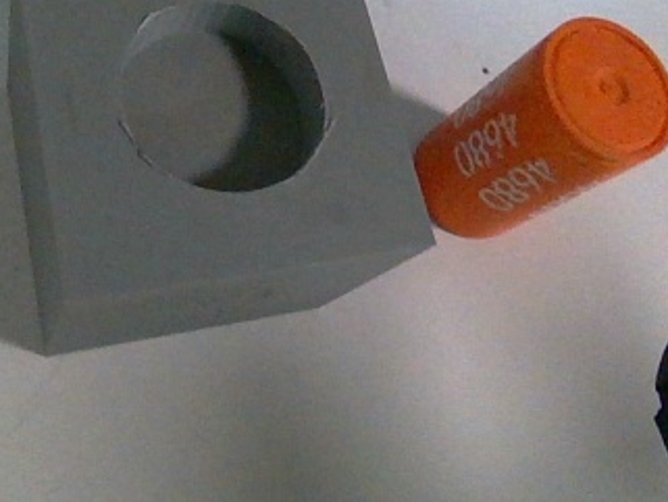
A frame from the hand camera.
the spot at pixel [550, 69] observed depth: 23 cm
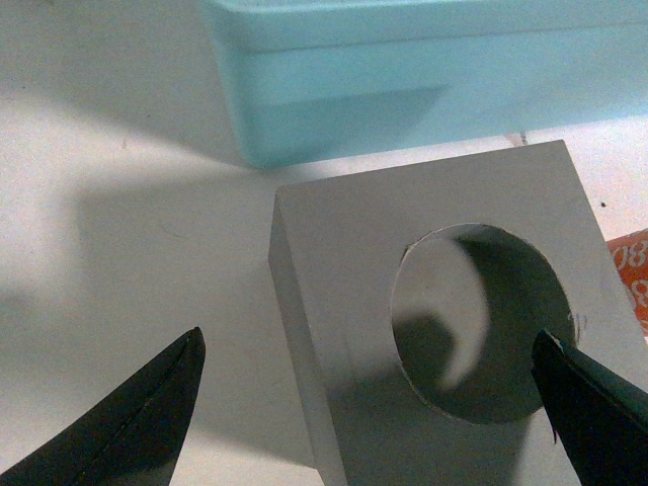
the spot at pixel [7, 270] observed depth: 16 cm
